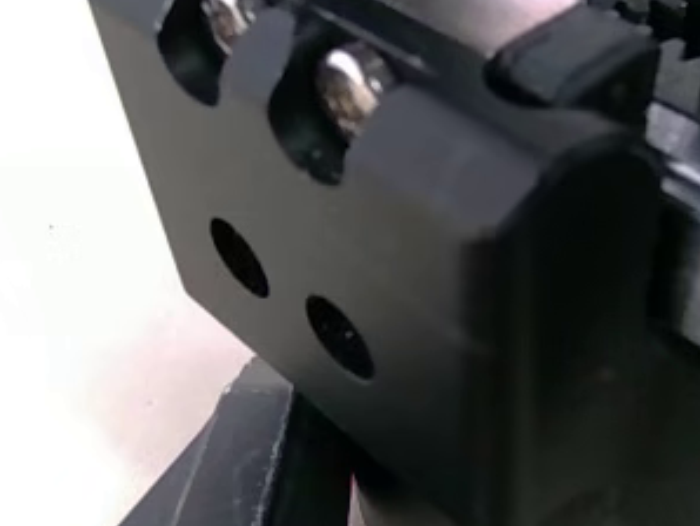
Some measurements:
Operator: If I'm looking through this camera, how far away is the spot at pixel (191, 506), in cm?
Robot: 6.7 centimeters, roughly.
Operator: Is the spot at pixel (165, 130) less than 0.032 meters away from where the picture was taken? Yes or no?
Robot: no
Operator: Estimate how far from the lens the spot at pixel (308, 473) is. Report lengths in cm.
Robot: Estimated at 7.1 centimeters.
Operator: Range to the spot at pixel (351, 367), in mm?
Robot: 60 millimeters or so.
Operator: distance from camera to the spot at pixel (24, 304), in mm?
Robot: Somewhere near 127 millimeters.
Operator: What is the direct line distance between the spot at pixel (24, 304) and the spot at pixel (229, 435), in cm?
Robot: 6.5 centimeters
